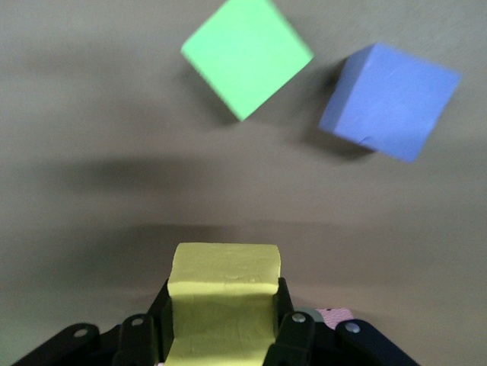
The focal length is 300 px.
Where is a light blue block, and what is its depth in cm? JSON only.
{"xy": [391, 95], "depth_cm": 18.4}
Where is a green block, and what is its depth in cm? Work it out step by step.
Pixel: (246, 49)
Opposite edges: (214, 13), (279, 88)
Span in pixels = sqrt((279 - 214)**2 + (88 - 13)**2) = 99 px
Actual span ~ 5.9 cm
Distance from the camera = focal length * actual span / span in pixels = 300 * 5.9 / 99 = 17.9 cm
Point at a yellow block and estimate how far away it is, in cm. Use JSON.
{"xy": [222, 286], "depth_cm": 13.7}
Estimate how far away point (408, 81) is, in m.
0.18
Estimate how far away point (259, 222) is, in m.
0.27
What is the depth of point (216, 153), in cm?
25.9
